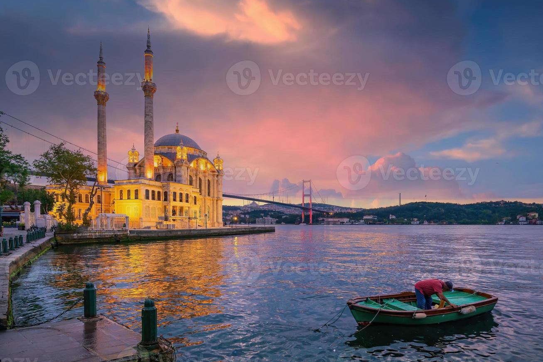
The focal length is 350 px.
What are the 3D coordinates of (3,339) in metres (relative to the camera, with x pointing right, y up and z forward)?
(-5.12, -3.02, 6.66)

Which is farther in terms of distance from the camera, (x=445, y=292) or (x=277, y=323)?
(x=445, y=292)

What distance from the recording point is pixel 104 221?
4598 cm

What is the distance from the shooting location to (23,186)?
27235mm

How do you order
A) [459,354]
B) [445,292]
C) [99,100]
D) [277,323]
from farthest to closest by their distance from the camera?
[99,100] > [445,292] > [277,323] > [459,354]

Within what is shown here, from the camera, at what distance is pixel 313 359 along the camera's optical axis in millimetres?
8033

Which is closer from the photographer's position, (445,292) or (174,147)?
(445,292)

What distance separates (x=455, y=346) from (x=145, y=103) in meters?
59.2

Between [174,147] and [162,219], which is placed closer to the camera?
[162,219]

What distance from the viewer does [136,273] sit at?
18.9m

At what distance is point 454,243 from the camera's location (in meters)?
50.4

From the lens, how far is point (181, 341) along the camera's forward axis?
8748mm

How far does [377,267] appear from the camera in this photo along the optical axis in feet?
78.0

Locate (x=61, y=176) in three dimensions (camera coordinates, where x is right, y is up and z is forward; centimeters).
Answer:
(-2470, 54, 4135)

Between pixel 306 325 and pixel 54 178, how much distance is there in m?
41.5

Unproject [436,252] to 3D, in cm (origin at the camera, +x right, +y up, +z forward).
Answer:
(1742, -757, 3712)

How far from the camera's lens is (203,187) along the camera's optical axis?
72.1m

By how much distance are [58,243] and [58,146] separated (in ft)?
41.7

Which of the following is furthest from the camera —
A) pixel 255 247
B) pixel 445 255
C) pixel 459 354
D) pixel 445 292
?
pixel 255 247

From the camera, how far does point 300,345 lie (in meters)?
8.84

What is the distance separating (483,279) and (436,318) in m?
11.6

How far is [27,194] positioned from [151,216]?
29931mm

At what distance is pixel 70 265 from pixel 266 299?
14414 mm
